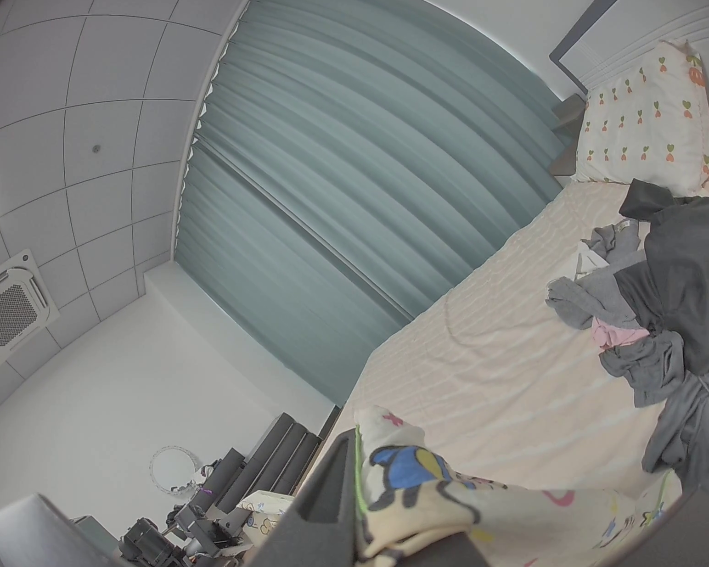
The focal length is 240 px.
Operator: I want to know how far pixel x=400, y=178 is from the camera. Report lengths in feet. Leave out the unit.
Robot: 5
Operator: Does pixel x=143, y=278 or pixel x=215, y=439 sit farther from the camera?
Robot: pixel x=143, y=278
Operator: Find the difference in distance from the camera, pixel x=227, y=161 versus pixel x=486, y=404. Report lengths in feet. Leave out the unit.
Robot: 4
